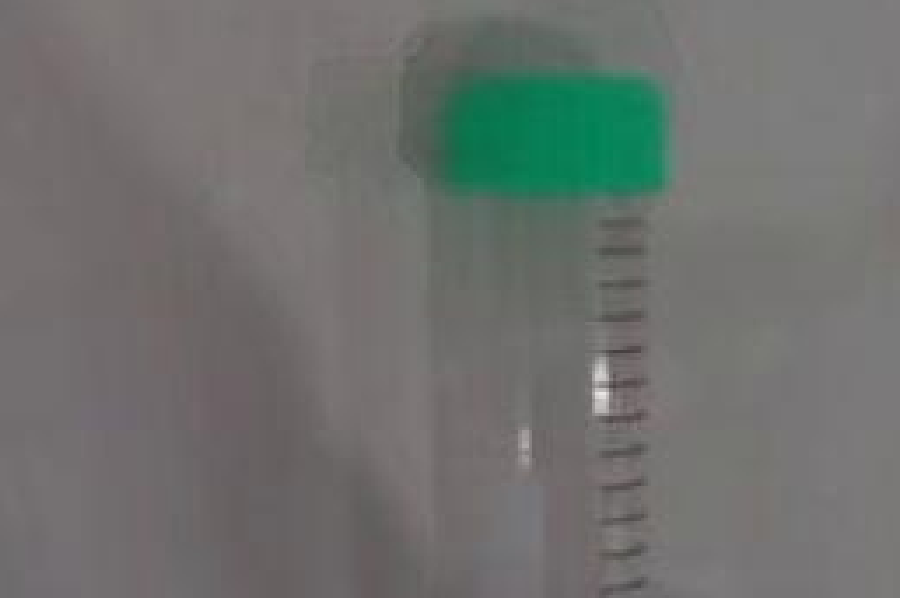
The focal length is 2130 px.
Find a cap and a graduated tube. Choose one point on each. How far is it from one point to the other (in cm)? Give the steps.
Cap: at (551, 134), depth ~ 20.8 cm
Graduated tube: at (586, 571), depth ~ 21.9 cm
Gap across the image ~ 4.5 cm
Depth gap = 21.9 - 20.8 = 1.1 cm
Straight-line distance = sqrt(gap across the image**2 + depth gap**2) = sqrt(4.5**2 + 1.1**2) = 4.6 cm
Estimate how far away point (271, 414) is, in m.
0.212
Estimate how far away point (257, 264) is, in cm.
21.2
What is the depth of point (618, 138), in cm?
20.9
